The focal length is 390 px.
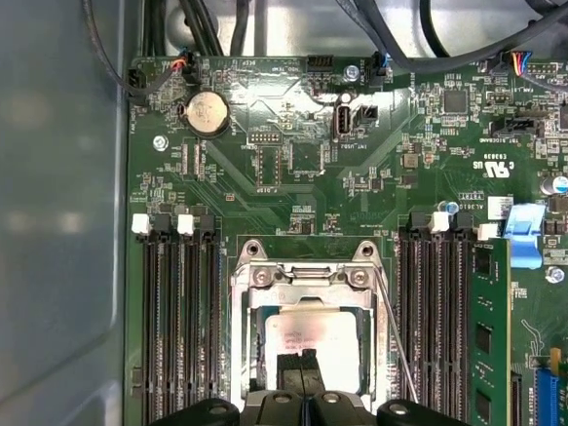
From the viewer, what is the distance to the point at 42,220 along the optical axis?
126 mm

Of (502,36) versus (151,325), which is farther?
(502,36)

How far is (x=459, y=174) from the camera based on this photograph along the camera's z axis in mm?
192

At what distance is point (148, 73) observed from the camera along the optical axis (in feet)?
0.62

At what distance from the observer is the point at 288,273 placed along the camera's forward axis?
183 mm

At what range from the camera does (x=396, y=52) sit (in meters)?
0.17

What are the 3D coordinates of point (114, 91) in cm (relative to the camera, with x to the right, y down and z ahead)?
(-8.0, -5.7, 17.9)

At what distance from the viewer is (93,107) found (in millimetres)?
160

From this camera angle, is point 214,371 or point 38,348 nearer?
point 38,348

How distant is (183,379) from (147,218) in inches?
3.15

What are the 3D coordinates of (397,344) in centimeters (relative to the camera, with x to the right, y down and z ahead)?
(5.4, 6.3, 18.7)

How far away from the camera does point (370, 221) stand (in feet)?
0.62

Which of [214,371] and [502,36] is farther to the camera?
[502,36]

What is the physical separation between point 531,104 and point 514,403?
144mm

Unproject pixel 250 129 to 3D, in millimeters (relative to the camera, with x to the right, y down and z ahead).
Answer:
(-16, -41, 191)

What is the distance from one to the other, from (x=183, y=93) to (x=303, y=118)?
61mm

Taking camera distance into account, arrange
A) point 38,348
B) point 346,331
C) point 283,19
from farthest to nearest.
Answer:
point 283,19
point 346,331
point 38,348

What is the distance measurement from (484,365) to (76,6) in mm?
226

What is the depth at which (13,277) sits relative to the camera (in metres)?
0.11

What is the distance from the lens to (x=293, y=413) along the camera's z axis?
3.90 inches

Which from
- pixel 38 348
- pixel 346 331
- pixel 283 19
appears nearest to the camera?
pixel 38 348

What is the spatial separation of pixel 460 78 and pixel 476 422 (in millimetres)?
164

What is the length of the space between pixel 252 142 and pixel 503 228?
0.428 ft
